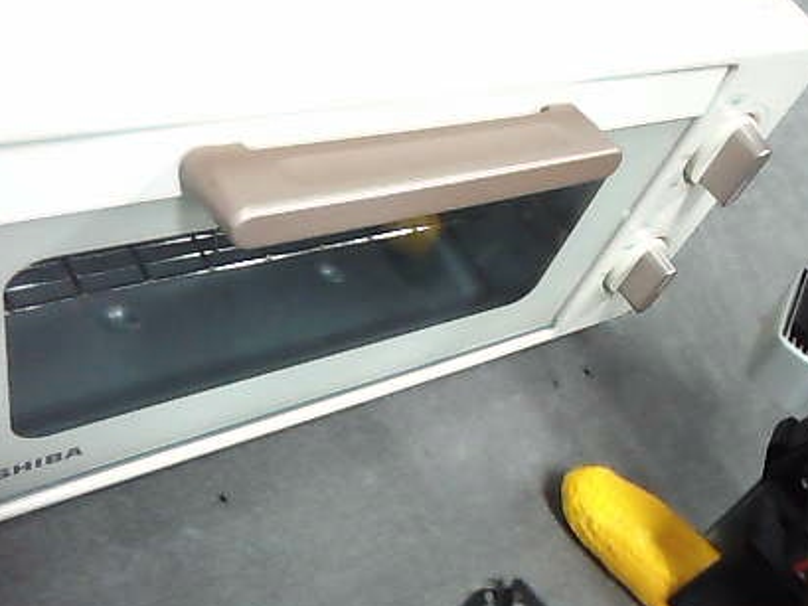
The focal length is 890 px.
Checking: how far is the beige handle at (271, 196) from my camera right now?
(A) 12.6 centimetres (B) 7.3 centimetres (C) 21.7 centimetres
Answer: C
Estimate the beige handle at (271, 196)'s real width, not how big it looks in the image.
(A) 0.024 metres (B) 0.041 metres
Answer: A
